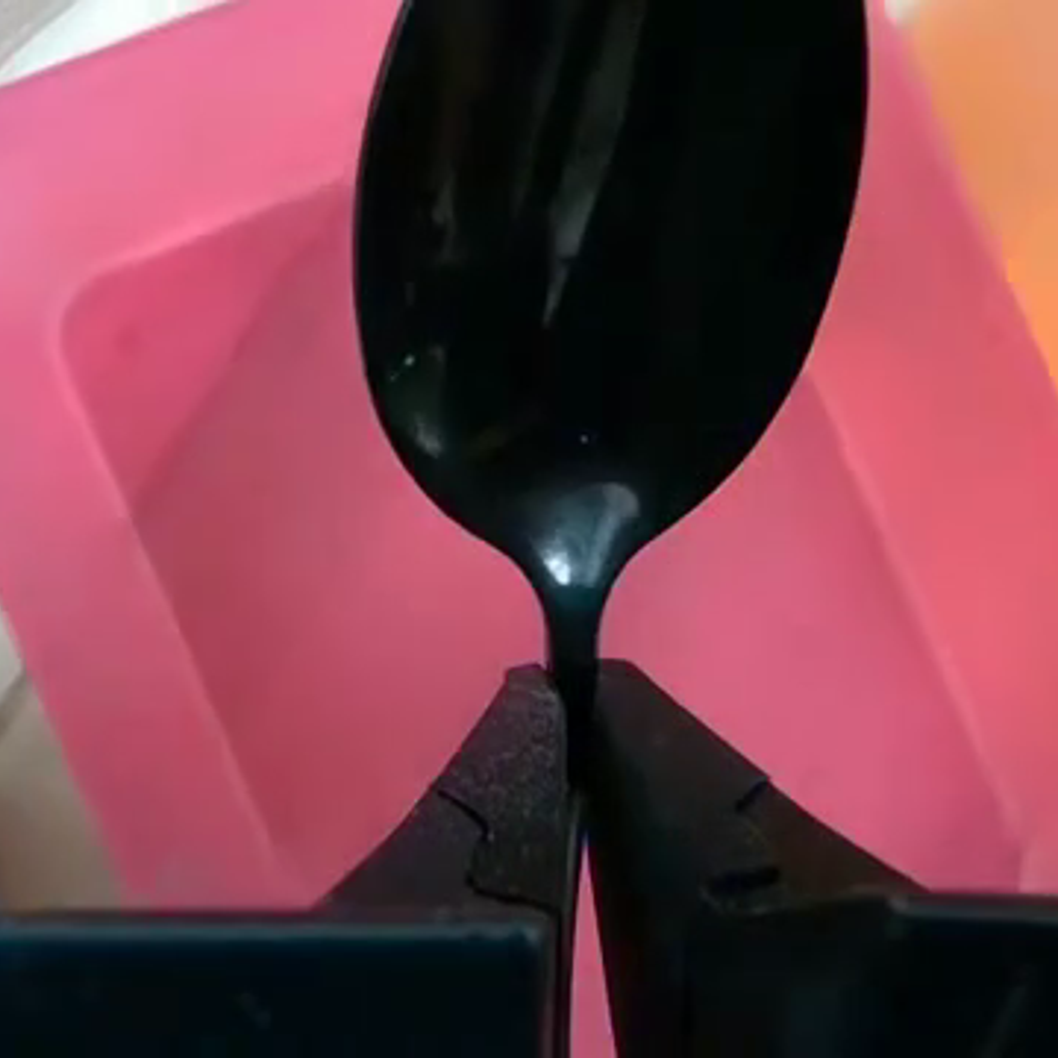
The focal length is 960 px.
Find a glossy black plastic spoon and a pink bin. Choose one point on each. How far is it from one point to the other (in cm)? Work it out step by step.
Glossy black plastic spoon: pixel (615, 142), depth ≈ 9.0 cm
Pink bin: pixel (889, 612), depth ≈ 23.6 cm
Difference in the image plane ≈ 10.6 cm
Depth difference = 23.6 - 9.0 = 14.6 cm
Total distance = √(difference in the image plane² + depth difference²) = √(10.6² + 14.6²) = 18.0 cm
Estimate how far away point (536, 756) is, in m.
0.080
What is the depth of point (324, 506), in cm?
22.7
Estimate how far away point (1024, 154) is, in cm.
24.2
